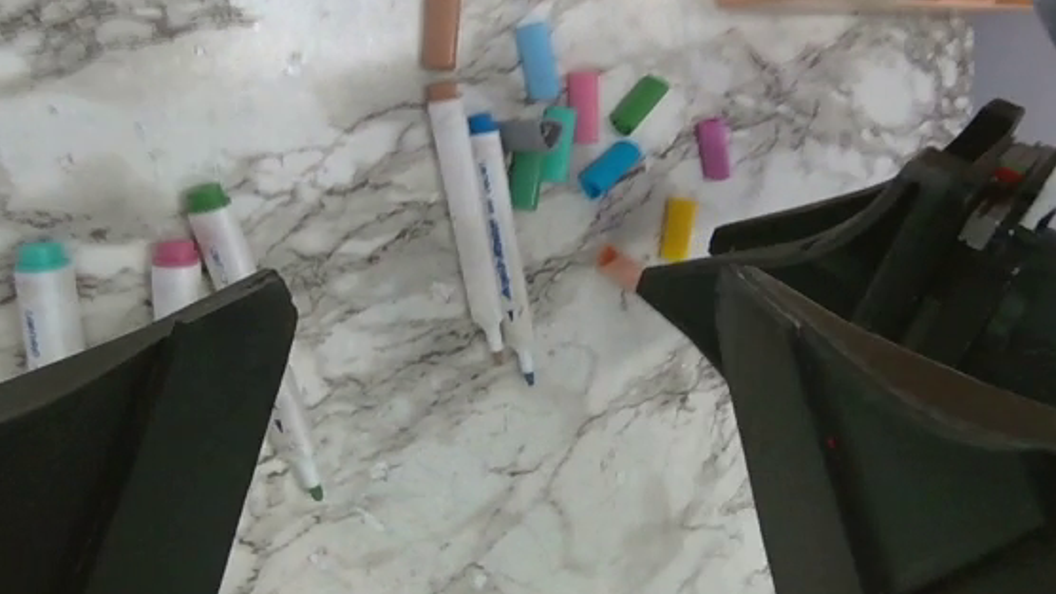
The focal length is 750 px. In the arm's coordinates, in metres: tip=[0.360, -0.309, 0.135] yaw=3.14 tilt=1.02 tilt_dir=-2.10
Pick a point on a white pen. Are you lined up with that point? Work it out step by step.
White pen: pixel (487, 139)
Going straight down, the gripper lands at: (282, 238)
Offset right in the picture ~ 0.074 m
Offset up in the picture ~ 0.032 m
Picture right, in the arm's axes = (cos(yaw), sin(yaw)) = (cos(3.14), sin(3.14)) = (-1.000, 0.002)
Picture up, in the arm's axes = (-sin(yaw), cos(yaw)) = (-0.002, -1.000)
Move = offset right * picture right + offset up * picture up = 0.074 * (-1.000, 0.002) + 0.032 * (-0.002, -1.000) = (-0.074, -0.032) m
New position = tip + move = (0.360, -0.309) + (-0.074, -0.032) = (0.286, -0.341) m
Distance to move = sqrt((-0.074)**2 + (-0.032)**2) = 0.081 m
Lined up (within 0.02 m)? 0.081 >= 0.02, so no
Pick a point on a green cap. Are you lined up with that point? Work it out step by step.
Green cap: pixel (204, 200)
Going straight down, the gripper lands at: (282, 238)
Offset right in the picture ~ -0.027 m
Offset up in the picture ~ 0.014 m
Picture right, in the arm's axes = (cos(yaw), sin(yaw)) = (cos(3.14), sin(3.14)) = (-1.000, 0.002)
Picture up, in the arm's axes = (-sin(yaw), cos(yaw)) = (-0.002, -1.000)
Move = offset right * picture right + offset up * picture up = -0.027 * (-1.000, 0.002) + 0.014 * (-0.002, -1.000) = (0.027, -0.014) m
New position = tip + move = (0.360, -0.309) + (0.027, -0.014) = (0.387, -0.323) m
Distance to move = sqrt(0.027**2 + (-0.014)**2) = 0.030 m
Lined up (within 0.02 m)? 0.030 >= 0.02, so no
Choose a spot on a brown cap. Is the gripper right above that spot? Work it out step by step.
Brown cap: pixel (441, 0)
Going straight down, the gripper lands at: (282, 238)
Offset right in the picture ~ 0.055 m
Offset up in the picture ~ 0.082 m
Picture right, in the arm's axes = (cos(yaw), sin(yaw)) = (cos(3.14), sin(3.14)) = (-1.000, 0.002)
Picture up, in the arm's axes = (-sin(yaw), cos(yaw)) = (-0.002, -1.000)
Move = offset right * picture right + offset up * picture up = 0.055 * (-1.000, 0.002) + 0.082 * (-0.002, -1.000) = (-0.055, -0.082) m
New position = tip + move = (0.360, -0.309) + (-0.055, -0.082) = (0.305, -0.391) m
Distance to move = sqrt((-0.055)**2 + (-0.082)**2) = 0.099 m
Lined up (within 0.02 m)? 0.099 >= 0.02, so no
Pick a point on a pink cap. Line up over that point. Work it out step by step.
Pink cap: pixel (580, 82)
Going straight down, the gripper lands at: (282, 238)
Offset right in the picture ~ 0.122 m
Offset up in the picture ~ 0.056 m
Picture right, in the arm's axes = (cos(yaw), sin(yaw)) = (cos(3.14), sin(3.14)) = (-1.000, 0.002)
Picture up, in the arm's axes = (-sin(yaw), cos(yaw)) = (-0.002, -1.000)
Move = offset right * picture right + offset up * picture up = 0.122 * (-1.000, 0.002) + 0.056 * (-0.002, -1.000) = (-0.122, -0.056) m
New position = tip + move = (0.360, -0.309) + (-0.122, -0.056) = (0.238, -0.365) m
Distance to move = sqrt((-0.122)**2 + (-0.056)**2) = 0.134 m
Lined up already (within 0.02 m)? 0.134 >= 0.02, so no
